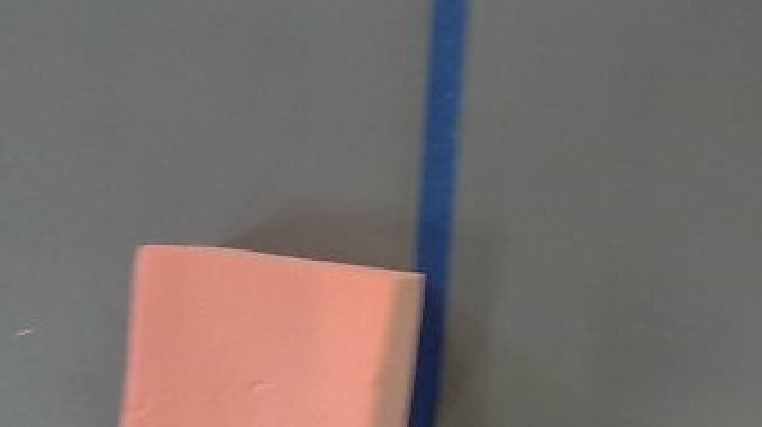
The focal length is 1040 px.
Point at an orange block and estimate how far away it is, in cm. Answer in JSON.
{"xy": [273, 365], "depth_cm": 23.2}
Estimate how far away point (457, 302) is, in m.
0.293
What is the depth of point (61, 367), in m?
0.292
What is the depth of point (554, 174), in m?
0.291
